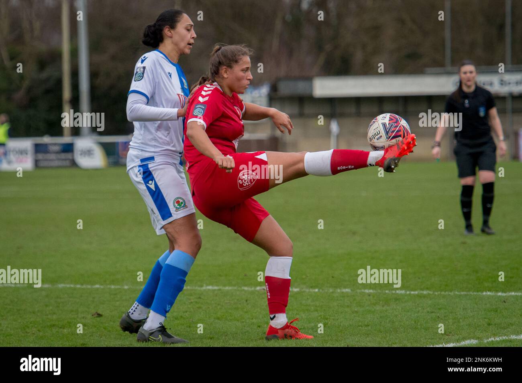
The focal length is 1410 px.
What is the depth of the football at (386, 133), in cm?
953.1
